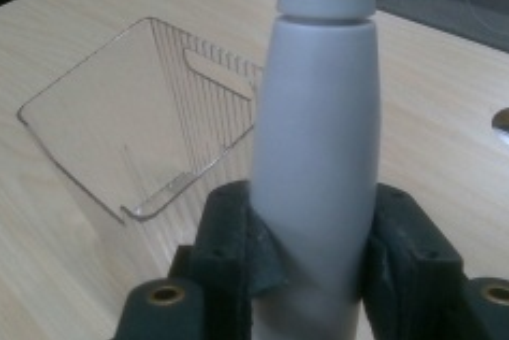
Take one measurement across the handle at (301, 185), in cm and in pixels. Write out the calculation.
Actual size ~ 2.3 cm
Opposite edges: (252, 182), (374, 191)
Size in pixels = sqrt((374 - 252)**2 + (191 - 182)**2) = 122 px
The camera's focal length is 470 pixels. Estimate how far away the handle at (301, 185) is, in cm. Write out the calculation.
Distance = focal length * actual size / size in pixels = 470 * 2.3 / 122 = 8.9 cm
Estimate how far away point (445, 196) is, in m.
0.308
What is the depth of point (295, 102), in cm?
7.9
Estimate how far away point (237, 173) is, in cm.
20.1
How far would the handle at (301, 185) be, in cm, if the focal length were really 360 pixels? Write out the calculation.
Distance = focal length * actual size / size in pixels = 360 * 2.3 / 122 = 6.8 cm
